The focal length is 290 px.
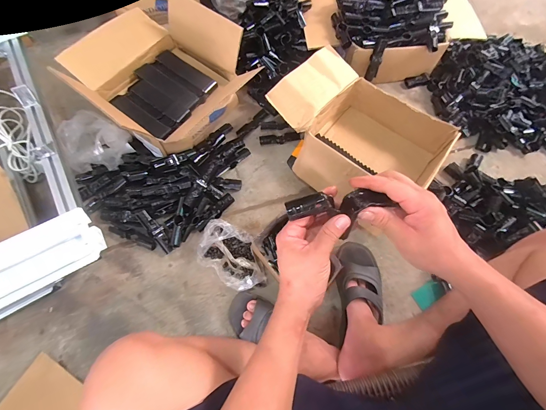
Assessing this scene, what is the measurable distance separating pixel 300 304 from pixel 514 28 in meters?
1.472

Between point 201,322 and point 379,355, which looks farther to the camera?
point 201,322

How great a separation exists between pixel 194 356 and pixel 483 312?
0.352 m

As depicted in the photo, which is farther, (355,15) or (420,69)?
(420,69)

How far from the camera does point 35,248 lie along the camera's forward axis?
0.572 m

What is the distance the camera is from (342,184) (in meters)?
0.763

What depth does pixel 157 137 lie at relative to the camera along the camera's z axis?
2.565ft

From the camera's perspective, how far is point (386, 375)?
518mm

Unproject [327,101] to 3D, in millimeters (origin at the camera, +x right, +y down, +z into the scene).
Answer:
(156, -296, 822)

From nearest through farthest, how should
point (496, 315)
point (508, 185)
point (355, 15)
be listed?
1. point (496, 315)
2. point (508, 185)
3. point (355, 15)

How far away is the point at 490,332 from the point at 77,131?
3.351ft

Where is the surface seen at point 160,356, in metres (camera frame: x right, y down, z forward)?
(-0.136, 0.183, 0.361)

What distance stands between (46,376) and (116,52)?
895 millimetres

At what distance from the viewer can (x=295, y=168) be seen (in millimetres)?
849

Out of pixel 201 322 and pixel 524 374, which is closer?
pixel 524 374

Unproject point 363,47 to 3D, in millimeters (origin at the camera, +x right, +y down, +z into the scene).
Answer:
(283, -495, 893)

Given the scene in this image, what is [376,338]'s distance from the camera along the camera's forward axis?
22.87 inches

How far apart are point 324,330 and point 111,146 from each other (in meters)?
0.765

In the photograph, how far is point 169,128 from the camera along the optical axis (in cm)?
81.1

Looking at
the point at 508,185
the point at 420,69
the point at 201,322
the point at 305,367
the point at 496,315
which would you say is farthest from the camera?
the point at 420,69

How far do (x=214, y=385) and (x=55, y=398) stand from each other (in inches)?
22.41

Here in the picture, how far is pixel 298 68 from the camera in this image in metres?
0.826

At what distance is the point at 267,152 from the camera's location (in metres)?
0.906
